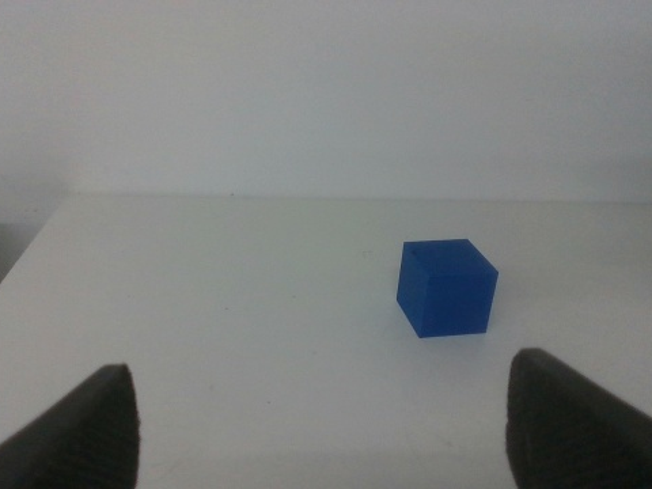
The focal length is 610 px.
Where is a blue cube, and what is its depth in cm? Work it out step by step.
Location: (447, 287)
Edges: (398, 288), (495, 288)
Size in the image = 495 - 398 = 97 px
True size ~ 7.2 cm
Depth = focal length * true size / size in the image = 610 * 7.2 / 97 = 45.3 cm
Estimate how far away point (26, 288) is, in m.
0.491
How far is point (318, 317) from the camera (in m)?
0.468
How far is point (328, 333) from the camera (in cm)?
44.9
